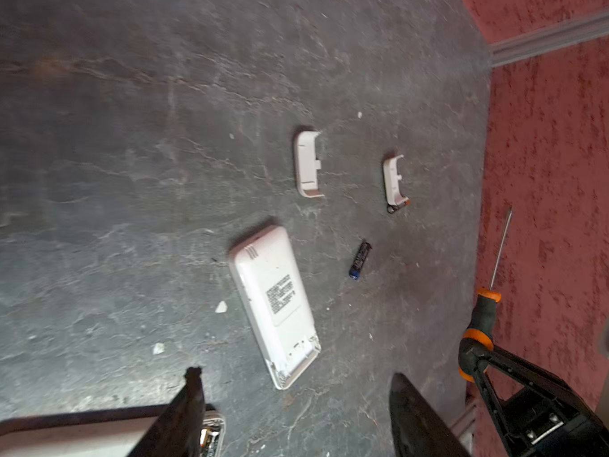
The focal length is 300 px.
**Question:** In standard pixel coordinates, does the loose battery at (359, 258) have a smaller x-coordinate than the wide remote at (56, 456)?
(A) no
(B) yes
**Answer:** (A) no

**Question:** If your eyes travel up the frame, which of the wide remote at (56, 456) or the loose battery at (359, 258) is the final one they meet?
(A) the wide remote
(B) the loose battery
**Answer:** (B) the loose battery

**Question:** If the photo were read like a map with north at the top, which of the loose battery at (359, 258) or the wide remote at (56, 456) would be further north?
(A) the loose battery
(B) the wide remote
**Answer:** (A) the loose battery

**Question:** Suppose a depth sensor read the wide remote at (56, 456) as exactly as far away as the loose battery at (359, 258), and the reading for the loose battery at (359, 258) was accurate. Was the reading for the wide remote at (56, 456) too low or too high?
(A) too high
(B) too low
**Answer:** (A) too high

**Question:** A robot reported the wide remote at (56, 456) as the more distant object compared with the loose battery at (359, 258). Was that report accurate?
(A) no
(B) yes
**Answer:** (A) no

**Question:** To guard the loose battery at (359, 258) against a sideways collision with the wide remote at (56, 456), on which side of the loose battery at (359, 258) should a bumper go, right or left?
(A) right
(B) left
**Answer:** (B) left

